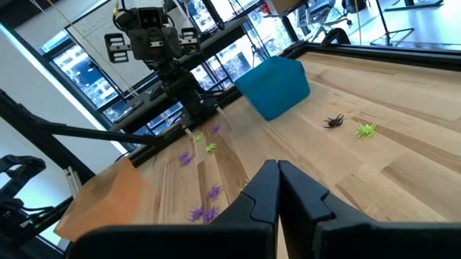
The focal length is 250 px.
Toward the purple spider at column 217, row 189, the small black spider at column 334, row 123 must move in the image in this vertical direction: down.
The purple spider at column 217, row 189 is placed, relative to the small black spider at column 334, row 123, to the left in this shot.
